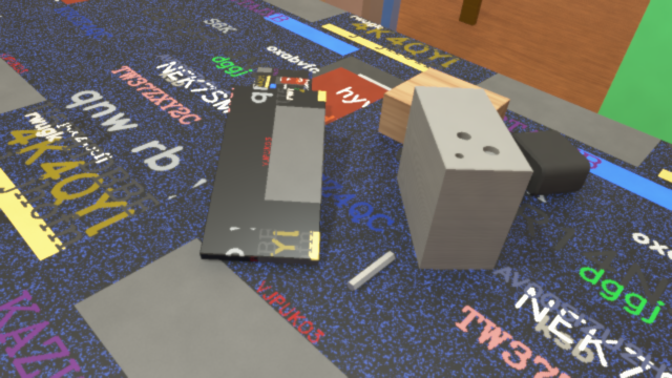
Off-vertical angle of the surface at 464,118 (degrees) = 90
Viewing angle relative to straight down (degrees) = 51
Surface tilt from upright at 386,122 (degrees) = 0
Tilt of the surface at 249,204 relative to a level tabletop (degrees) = 17
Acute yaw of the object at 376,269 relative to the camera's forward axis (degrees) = 41
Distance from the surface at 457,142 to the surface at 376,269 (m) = 0.08
